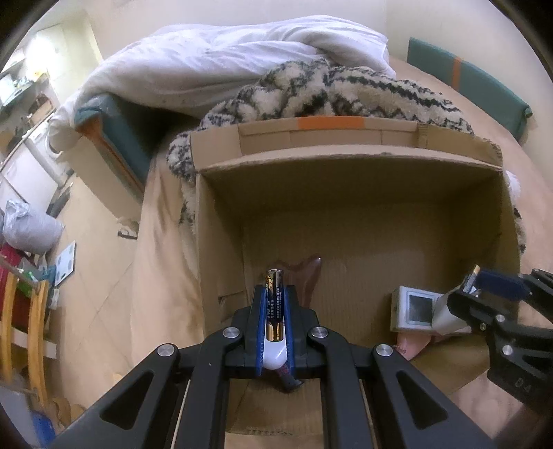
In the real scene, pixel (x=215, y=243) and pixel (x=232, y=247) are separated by 4.2 cm, point to point.
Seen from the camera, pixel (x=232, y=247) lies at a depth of 18.3 cm.
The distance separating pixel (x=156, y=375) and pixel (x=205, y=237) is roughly 8.9 cm.
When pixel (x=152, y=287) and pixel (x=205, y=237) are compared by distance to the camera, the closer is pixel (x=205, y=237).
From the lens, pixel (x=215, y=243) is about 14.1 cm away.
